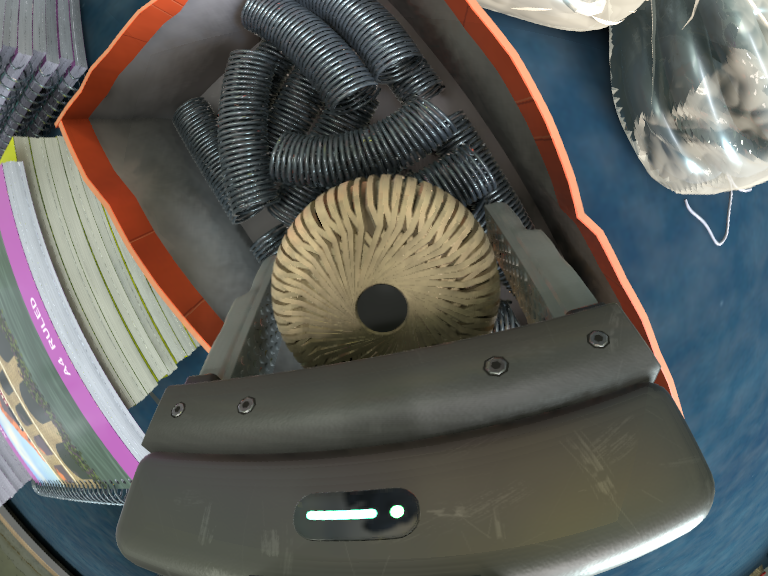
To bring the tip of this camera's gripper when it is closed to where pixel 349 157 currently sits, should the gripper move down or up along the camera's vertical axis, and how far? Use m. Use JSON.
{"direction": "up", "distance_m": 0.042}

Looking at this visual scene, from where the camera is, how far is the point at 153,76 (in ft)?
0.452

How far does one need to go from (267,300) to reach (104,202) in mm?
89

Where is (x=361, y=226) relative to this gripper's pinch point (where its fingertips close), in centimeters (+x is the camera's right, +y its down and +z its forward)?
(-0.6, 0.2, -6.3)

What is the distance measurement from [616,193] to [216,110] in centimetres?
28.1

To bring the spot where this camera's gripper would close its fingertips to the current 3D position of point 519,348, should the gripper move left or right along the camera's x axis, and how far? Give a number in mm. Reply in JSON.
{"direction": "right", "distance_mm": 25}

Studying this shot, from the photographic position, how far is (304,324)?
0.097 meters

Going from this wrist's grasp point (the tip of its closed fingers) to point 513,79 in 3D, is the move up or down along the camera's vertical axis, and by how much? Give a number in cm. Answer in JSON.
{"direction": "up", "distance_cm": 5.3}

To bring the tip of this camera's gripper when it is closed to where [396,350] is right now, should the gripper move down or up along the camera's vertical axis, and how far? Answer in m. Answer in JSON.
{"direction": "down", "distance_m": 0.036}

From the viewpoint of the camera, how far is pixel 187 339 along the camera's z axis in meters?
0.237

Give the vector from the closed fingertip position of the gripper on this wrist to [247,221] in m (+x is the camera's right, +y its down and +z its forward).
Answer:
(-0.093, -0.027, 0.066)

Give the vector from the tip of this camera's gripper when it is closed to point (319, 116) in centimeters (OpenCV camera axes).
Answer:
(-4.1, -8.9, 4.3)

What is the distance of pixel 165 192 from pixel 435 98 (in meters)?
0.165

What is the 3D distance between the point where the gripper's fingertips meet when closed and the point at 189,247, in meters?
0.100

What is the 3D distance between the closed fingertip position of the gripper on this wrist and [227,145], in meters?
0.108

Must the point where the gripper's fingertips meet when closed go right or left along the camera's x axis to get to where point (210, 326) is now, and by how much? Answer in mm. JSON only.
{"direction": "left", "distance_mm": 75}

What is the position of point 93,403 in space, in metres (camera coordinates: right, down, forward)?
(-0.156, 0.062, 0.131)

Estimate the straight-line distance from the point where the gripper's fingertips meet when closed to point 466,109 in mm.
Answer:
110

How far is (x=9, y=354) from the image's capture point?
135mm

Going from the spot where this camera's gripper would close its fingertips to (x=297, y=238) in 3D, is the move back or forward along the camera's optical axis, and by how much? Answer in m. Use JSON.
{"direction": "back", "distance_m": 0.060}
